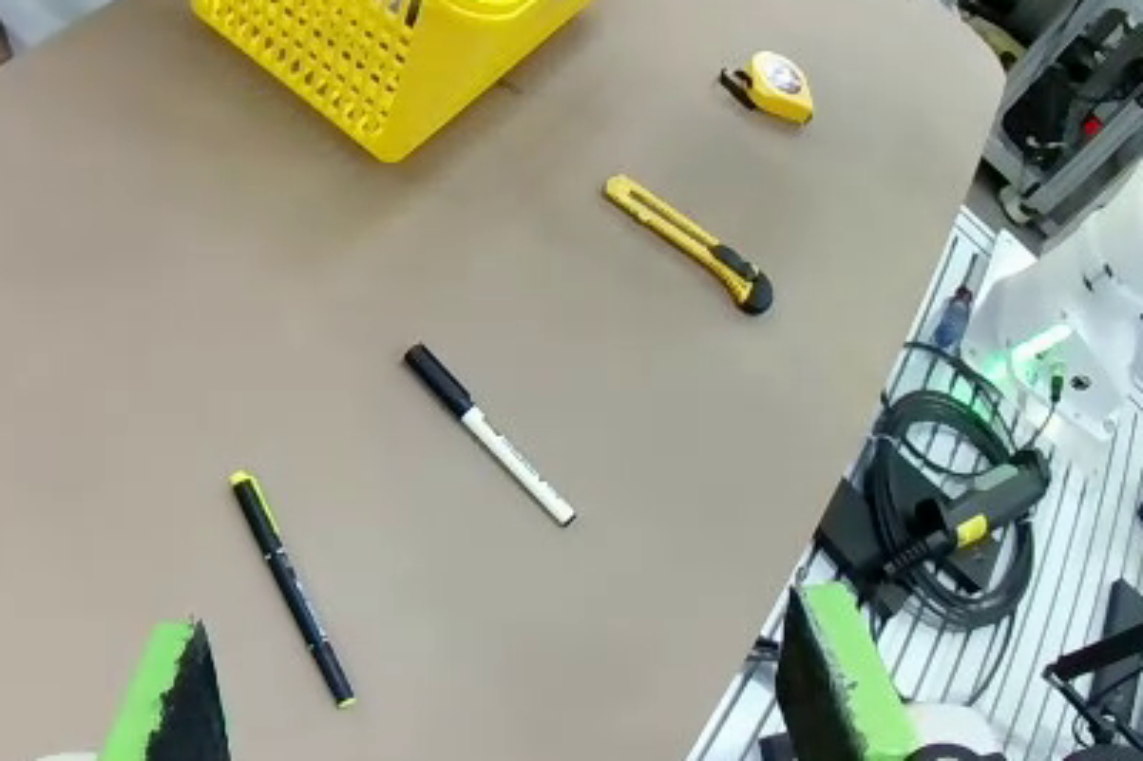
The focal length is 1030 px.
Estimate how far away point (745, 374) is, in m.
0.689
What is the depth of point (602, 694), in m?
0.549
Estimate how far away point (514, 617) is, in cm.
55.6
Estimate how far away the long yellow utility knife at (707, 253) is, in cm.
74.4
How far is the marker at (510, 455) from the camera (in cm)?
60.6
